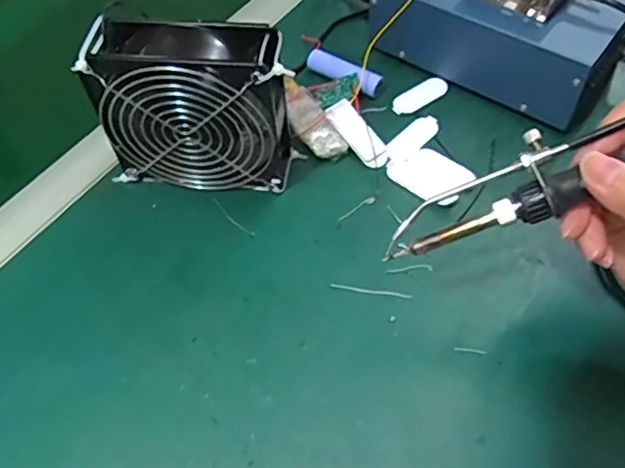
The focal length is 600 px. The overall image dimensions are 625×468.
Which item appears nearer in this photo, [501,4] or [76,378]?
[76,378]

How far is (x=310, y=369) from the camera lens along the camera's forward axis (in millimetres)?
365

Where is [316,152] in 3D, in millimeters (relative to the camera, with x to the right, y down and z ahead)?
(3, -61, 445)

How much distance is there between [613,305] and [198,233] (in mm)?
274

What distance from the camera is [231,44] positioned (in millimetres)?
366

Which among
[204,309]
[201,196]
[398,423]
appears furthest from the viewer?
[201,196]

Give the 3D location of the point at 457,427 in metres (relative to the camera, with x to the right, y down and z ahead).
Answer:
(0.081, 0.107, 0.346)

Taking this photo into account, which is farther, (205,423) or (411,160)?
(411,160)

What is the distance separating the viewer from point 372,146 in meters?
0.44

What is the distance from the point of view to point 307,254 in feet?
1.35

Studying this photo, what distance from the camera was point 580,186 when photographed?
0.910 ft

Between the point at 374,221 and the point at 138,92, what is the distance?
0.590 feet

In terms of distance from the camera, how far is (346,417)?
348mm

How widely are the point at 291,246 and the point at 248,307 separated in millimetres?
54

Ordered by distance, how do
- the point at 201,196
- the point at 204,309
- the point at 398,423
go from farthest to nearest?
the point at 201,196 → the point at 204,309 → the point at 398,423

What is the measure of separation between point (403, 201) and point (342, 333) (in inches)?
4.24

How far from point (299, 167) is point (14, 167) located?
0.67 metres

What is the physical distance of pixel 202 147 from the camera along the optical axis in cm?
40.0

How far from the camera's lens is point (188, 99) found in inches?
14.48

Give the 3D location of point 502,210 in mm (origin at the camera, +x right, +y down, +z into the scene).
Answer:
(92, -12, 292)

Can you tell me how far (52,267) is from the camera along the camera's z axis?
41.3 cm

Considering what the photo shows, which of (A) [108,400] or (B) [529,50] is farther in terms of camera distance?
(B) [529,50]
